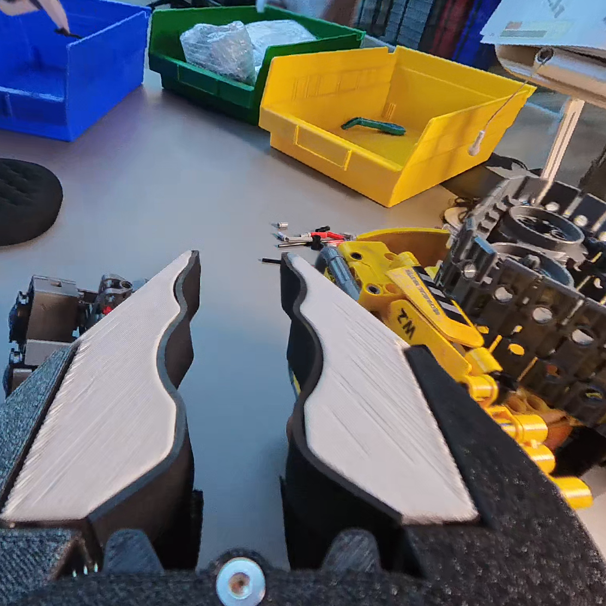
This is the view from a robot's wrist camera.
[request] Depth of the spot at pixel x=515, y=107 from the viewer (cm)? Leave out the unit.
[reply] 60.2
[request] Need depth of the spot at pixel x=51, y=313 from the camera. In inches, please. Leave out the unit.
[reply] 9.0
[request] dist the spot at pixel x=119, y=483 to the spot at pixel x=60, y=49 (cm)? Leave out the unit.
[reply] 79.1
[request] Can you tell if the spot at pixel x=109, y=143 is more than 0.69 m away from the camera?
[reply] no
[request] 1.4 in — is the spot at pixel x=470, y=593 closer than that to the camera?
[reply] no
